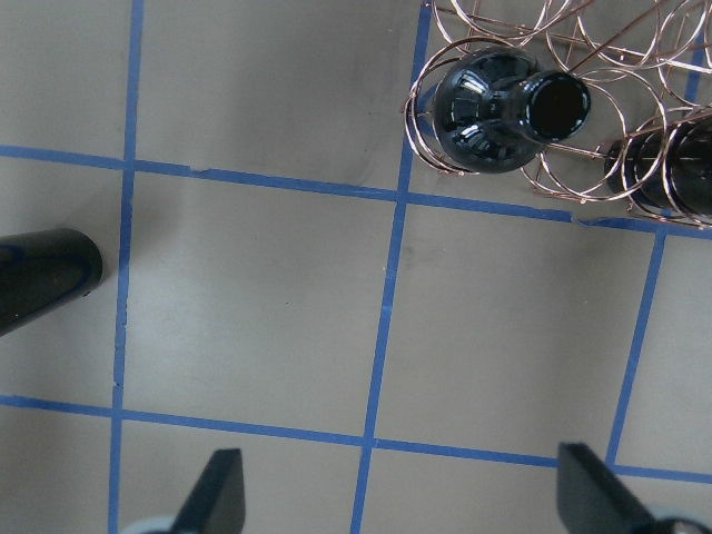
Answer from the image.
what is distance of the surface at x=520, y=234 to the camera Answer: roughly 18.4 inches
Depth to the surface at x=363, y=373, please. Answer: roughly 19.4 inches
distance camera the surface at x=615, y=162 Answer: roughly 16.0 inches
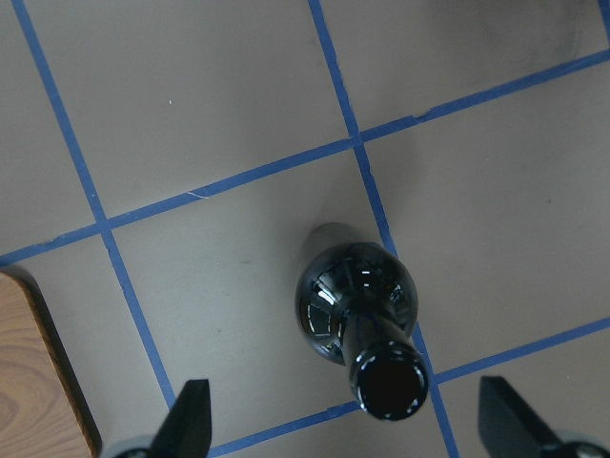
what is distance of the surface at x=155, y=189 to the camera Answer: roughly 15.7 inches
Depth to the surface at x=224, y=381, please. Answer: roughly 16.6 inches
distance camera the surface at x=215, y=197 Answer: roughly 15.8 inches
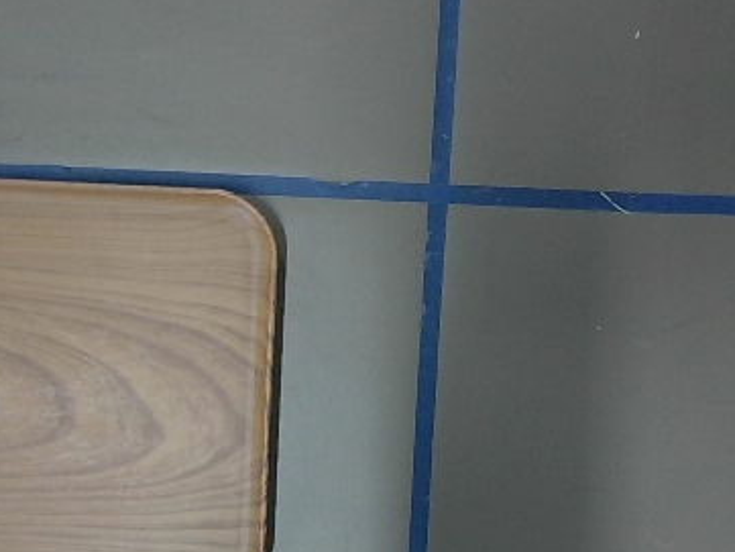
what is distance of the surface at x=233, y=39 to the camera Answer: roughly 19.2 inches
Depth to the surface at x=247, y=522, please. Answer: roughly 19.7 inches
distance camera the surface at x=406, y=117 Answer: roughly 19.3 inches
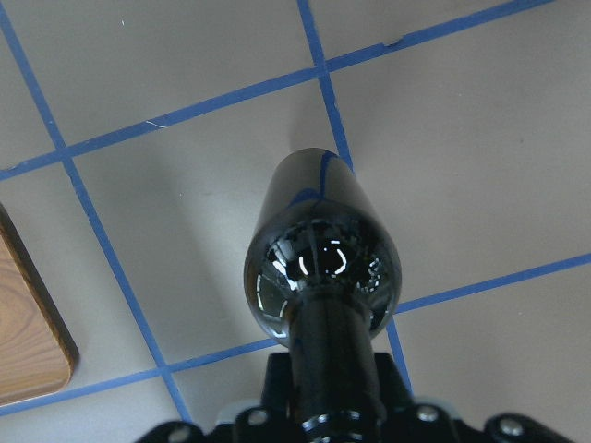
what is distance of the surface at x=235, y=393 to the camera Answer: roughly 18.3 inches
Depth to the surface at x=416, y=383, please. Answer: roughly 18.0 inches
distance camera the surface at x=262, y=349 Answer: roughly 17.6 inches
